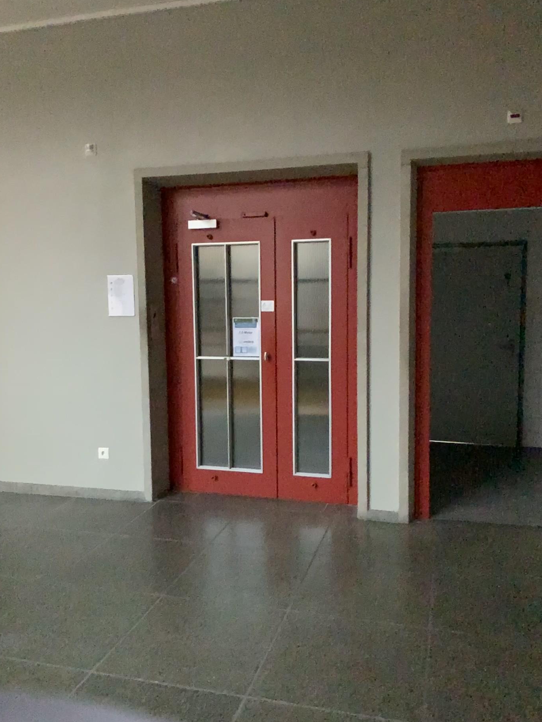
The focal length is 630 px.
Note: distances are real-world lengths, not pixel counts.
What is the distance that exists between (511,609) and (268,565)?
129 cm

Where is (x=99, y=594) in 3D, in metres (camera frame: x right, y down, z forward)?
(-0.88, 1.20, 3.25)

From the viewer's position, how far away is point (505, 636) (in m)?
2.83

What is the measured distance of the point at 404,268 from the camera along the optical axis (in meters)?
4.19

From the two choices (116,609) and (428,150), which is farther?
(428,150)

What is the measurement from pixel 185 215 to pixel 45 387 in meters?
1.73

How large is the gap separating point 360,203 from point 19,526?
313cm

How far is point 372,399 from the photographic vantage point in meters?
4.26

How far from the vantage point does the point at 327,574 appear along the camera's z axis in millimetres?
3468

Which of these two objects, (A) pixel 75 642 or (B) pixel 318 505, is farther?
(B) pixel 318 505

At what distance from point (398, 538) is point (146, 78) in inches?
142

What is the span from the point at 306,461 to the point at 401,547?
3.78 feet

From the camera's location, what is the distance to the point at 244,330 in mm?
4786

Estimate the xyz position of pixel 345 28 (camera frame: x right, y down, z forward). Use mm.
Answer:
(487, -2174, 4067)

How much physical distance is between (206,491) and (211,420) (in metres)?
0.55

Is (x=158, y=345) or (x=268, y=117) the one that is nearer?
(x=268, y=117)

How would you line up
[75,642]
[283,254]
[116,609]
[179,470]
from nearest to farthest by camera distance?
[75,642]
[116,609]
[283,254]
[179,470]

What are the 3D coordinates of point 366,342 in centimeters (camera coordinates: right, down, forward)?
(64, -12, 422)

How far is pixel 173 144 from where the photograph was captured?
4474 mm

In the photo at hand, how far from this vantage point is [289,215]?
179 inches

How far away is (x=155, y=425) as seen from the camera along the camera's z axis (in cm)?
476

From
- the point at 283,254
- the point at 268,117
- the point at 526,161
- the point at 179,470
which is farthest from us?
the point at 179,470

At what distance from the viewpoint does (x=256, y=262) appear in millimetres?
4664
